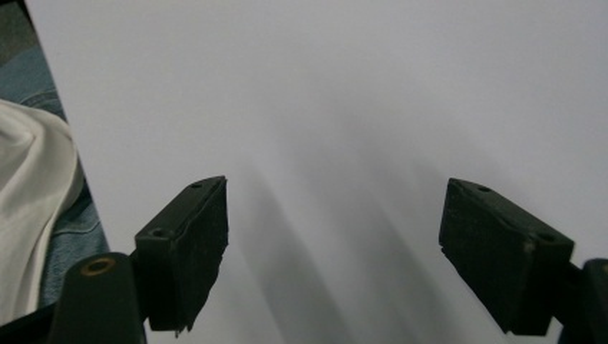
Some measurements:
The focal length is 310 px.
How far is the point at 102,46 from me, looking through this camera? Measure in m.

0.172 meters

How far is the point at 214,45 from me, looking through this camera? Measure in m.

0.167 meters

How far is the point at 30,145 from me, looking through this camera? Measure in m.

0.256 meters

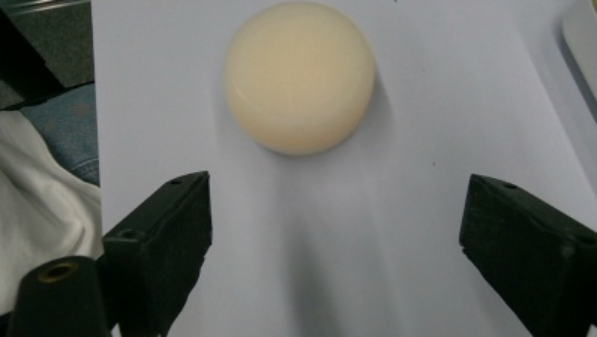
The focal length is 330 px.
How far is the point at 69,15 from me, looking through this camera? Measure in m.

1.001 meters

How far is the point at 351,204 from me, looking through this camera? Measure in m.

0.151 meters

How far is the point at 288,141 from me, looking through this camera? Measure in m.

0.129 meters

